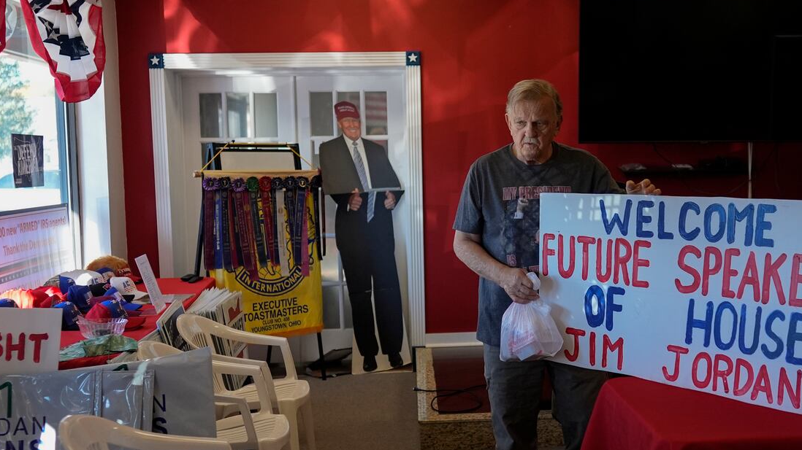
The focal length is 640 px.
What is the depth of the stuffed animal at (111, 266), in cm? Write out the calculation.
Endpoints: (87, 264), (130, 272)
True size ≈ 22.4 cm
Size in pixels = √((130 - 87)² + (272 - 264)²) = 44 px
Distance = focal length × true size / size in pixels = 640 × 22.4 / 44 = 325.8 cm
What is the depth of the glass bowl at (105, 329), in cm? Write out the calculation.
Endpoints: (77, 323), (126, 324)
True size ≈ 19.1 cm
Size in pixels = √((126 - 77)² + (324 - 323)²) = 49 px
Distance = focal length × true size / size in pixels = 640 × 19.1 / 49 = 249.5 cm
